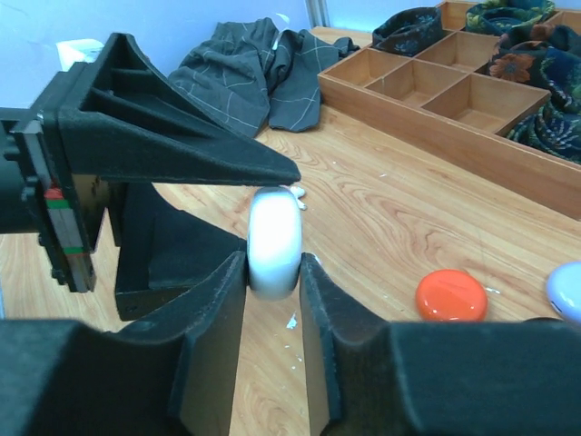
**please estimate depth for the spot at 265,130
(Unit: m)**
0.518 meters

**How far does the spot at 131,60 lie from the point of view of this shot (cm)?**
16.9 centimeters

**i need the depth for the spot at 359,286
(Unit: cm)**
30.3 centimeters

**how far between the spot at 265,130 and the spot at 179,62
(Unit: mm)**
261 millimeters

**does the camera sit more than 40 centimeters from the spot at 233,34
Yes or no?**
yes

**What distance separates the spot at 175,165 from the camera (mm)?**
123 millimeters

